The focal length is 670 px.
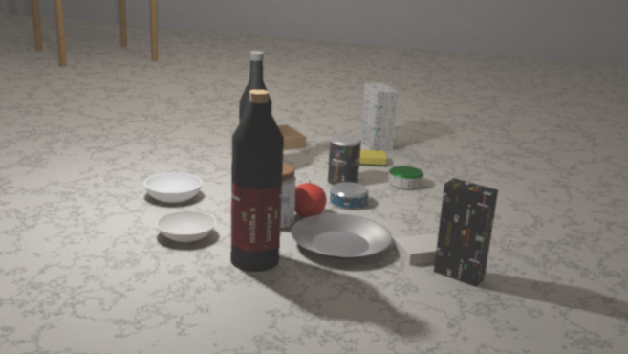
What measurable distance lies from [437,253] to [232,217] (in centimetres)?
36.8

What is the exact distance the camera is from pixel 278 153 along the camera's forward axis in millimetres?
1128

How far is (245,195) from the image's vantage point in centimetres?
113.5

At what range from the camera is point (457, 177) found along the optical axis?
1.702m

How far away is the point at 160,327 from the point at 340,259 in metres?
0.371

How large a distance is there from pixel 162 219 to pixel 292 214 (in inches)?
9.93

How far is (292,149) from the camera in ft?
6.056

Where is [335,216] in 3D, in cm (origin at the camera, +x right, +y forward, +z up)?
(4.3, 137.4, -8.1)

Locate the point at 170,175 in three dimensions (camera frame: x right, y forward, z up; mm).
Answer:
(-322, 1522, 3)

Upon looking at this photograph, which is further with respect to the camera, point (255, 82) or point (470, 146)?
point (470, 146)

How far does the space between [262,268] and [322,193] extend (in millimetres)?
269

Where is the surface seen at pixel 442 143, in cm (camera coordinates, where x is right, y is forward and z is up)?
(37.7, 197.2, 9.7)

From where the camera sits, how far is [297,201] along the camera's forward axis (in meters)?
1.383

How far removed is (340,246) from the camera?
4.216ft

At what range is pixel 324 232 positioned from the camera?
52.69 inches

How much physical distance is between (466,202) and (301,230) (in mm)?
340

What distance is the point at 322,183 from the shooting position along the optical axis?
5.293ft

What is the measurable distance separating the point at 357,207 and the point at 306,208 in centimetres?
13.8

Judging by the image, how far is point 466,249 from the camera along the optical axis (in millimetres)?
1160
